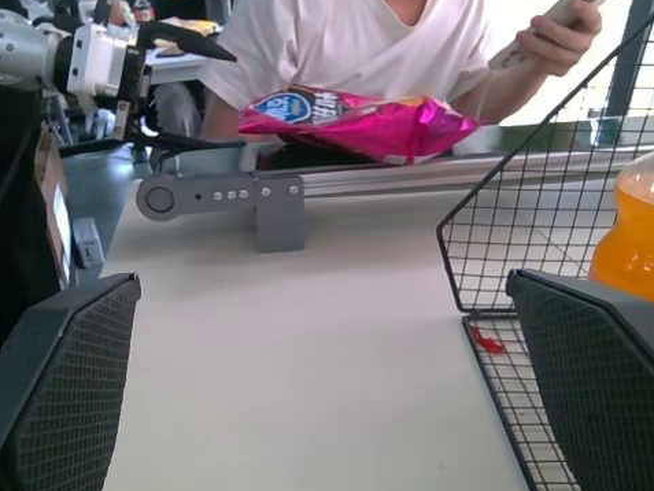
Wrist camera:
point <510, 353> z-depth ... 360 mm
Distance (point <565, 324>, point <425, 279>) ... 361 mm
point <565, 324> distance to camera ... 85 mm
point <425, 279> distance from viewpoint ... 443 mm
